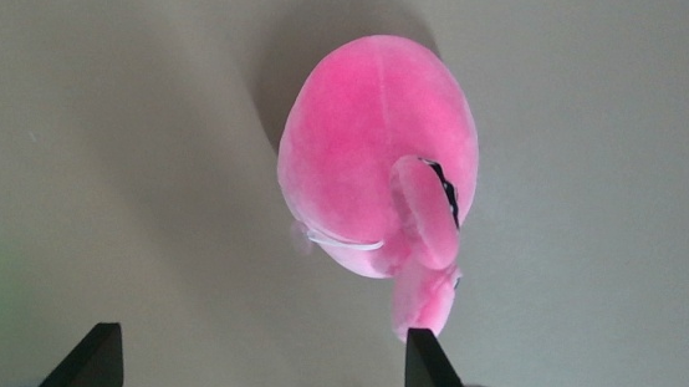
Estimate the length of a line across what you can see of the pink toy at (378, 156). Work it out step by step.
Real size ≈ 16.7 cm
Edge pixels: (359, 274), (398, 38)
Apparent size = sqrt((398 - 359)^2 + (274 - 38)^2) = 239 px
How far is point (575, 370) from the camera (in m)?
0.536
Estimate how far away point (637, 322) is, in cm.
49.6
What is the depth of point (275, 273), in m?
0.508
